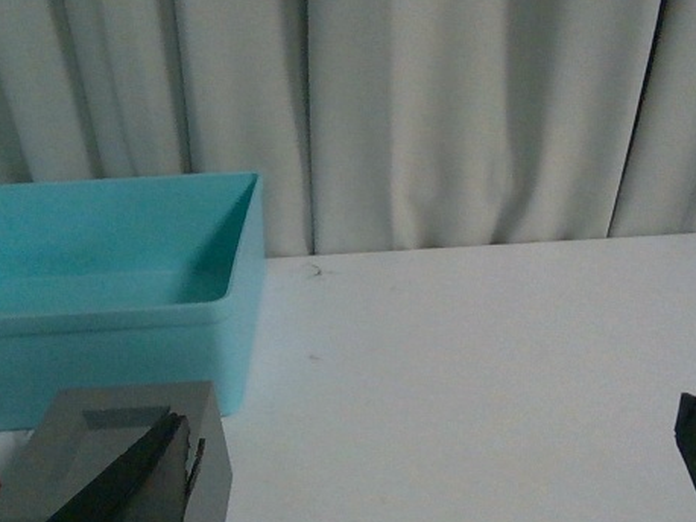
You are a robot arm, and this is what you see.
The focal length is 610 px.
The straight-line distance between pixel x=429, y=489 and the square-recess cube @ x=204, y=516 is 141 millimeters.
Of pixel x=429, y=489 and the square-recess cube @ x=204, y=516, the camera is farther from pixel x=429, y=489.
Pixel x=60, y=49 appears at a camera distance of 541 millimeters.
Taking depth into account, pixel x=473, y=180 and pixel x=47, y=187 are 417 millimeters apart.
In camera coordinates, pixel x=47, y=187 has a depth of 585 millimeters.
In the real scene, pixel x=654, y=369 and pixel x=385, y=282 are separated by 252 millimeters, point to point.
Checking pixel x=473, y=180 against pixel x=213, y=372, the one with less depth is pixel x=213, y=372.
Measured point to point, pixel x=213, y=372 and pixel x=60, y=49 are 332 millimeters apart.
